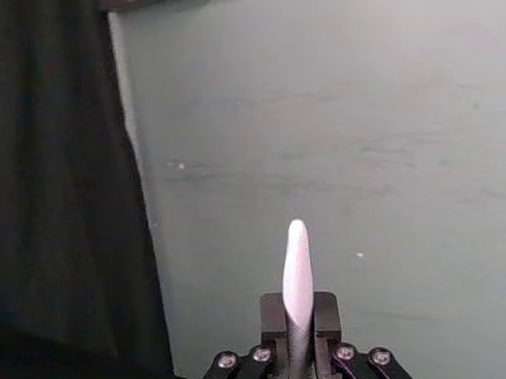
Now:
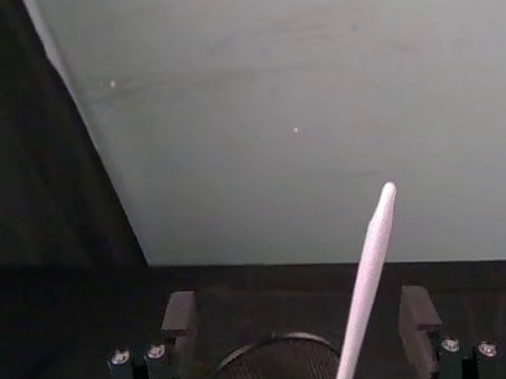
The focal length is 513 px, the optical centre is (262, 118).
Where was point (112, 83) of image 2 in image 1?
[180, 165]
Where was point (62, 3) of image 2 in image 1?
[152, 80]
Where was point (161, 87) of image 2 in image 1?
[229, 181]
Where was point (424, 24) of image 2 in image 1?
out of view
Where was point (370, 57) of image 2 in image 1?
[457, 197]
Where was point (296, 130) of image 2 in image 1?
[362, 257]
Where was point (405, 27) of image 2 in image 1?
[502, 173]
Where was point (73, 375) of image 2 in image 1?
out of view
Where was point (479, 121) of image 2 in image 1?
out of view
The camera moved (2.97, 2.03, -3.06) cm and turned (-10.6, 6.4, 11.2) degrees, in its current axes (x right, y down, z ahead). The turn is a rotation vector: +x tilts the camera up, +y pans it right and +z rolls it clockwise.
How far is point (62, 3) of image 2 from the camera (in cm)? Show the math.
Same point in image 1: (152, 80)
Lens distortion: small
Corrected for the turn = (152, 80) rotated by (10.6, -6.4, -11.2) degrees = (71, 9)
Parallax in x = 71 - 62 = 9 px, too small to triangulate
Depth ≈ 91.3 cm
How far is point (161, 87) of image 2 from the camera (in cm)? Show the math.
Same point in image 1: (229, 181)
Lens distortion: small
Corrected for the turn = (229, 181) rotated by (10.6, -6.4, -11.2) degrees = (175, 97)
Parallax in x = 175 - 161 = 14 px
Pixels from centre = 175 - 262 = -87 px
Depth = (focal length · move right - pixels from centre · move ahead) / parallax = (513 · 2.97 - (-87) · (-3.06)) / 14 = (1523.61 - 266.22) / 14 = 1257.39 / 14 = 89.8 cm
